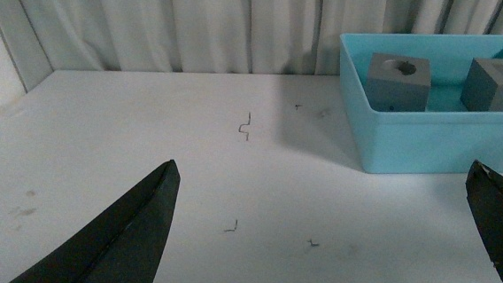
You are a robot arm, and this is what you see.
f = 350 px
**Say how far the tool tip is from the box @ <426, 138>. (Unit: inches) Digits only.**
14.2

